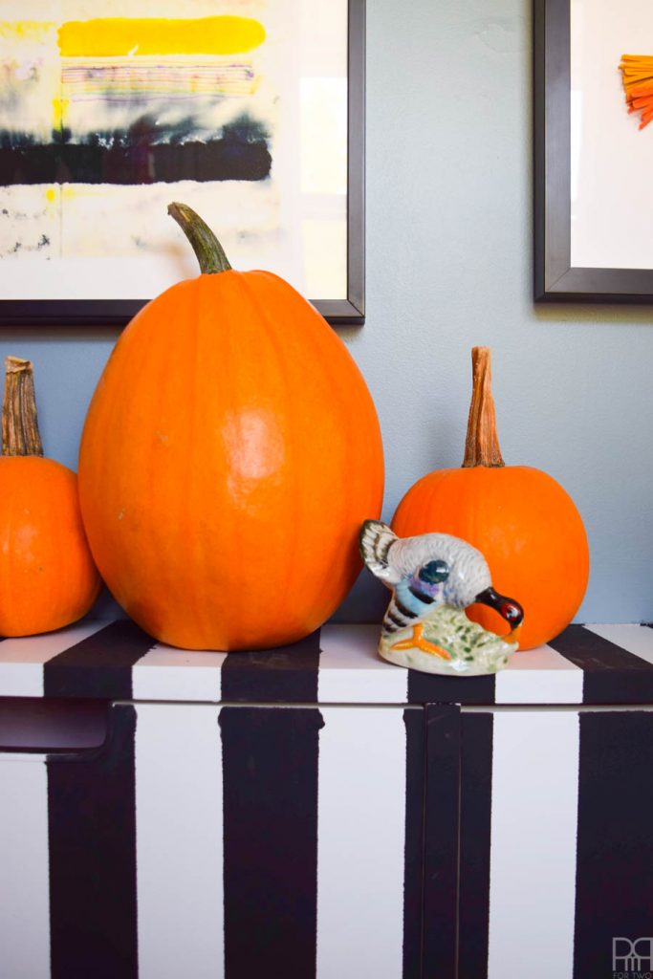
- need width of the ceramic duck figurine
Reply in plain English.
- In reality, the ceramic duck figurine is 101 mm wide.
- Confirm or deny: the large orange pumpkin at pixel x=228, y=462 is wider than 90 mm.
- yes
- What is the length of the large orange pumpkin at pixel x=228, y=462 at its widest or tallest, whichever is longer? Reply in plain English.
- At full length, the large orange pumpkin at pixel x=228, y=462 measures close to 330 mm.
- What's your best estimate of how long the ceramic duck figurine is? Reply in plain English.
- Measured along its longest side, the ceramic duck figurine is about 142 mm.
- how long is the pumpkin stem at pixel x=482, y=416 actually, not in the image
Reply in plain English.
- The maximum extent of the pumpkin stem at pixel x=482, y=416 is roughly 105 mm.
